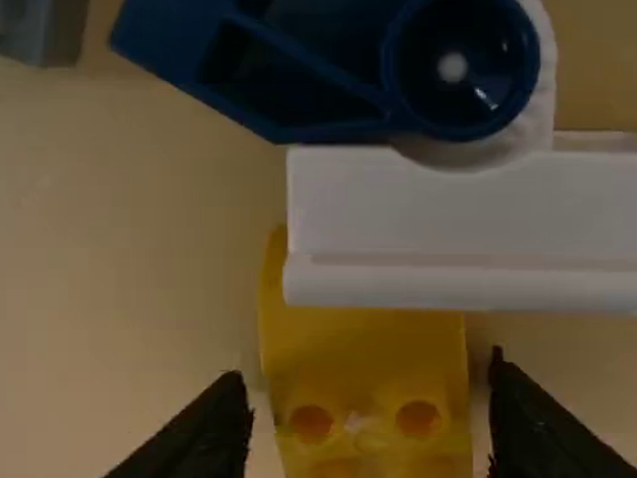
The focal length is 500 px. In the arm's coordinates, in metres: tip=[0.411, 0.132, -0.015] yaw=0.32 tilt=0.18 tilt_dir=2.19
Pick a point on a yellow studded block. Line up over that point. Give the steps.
Yellow studded block: at (369, 392)
Spot straight below the gripper: (369, 393)
Gap right in the image ≈ 0.001 m
Gap up in the image ≈ 0.010 m
Image right, in the arm's axes = (cos(yaw), sin(yaw)) = (cos(0.32), sin(0.32)) = (0.949, 0.315)
Image up, in the arm's axes = (-sin(yaw), cos(yaw)) = (-0.315, 0.949)
Move = gap right * image right + gap up * image up = 0.001 * (0.949, 0.315) + 0.010 * (-0.315, 0.949) = (-0.002, 0.010) m
Target = tip + move = (0.411, 0.132) + (-0.002, 0.010) = (0.409, 0.142) m
Distance to move = sqrt((-0.002)^2 + 0.010^2) = 0.010 m
Lined up before moving (within 0.02 m)? 0.010 < 0.02, so yes
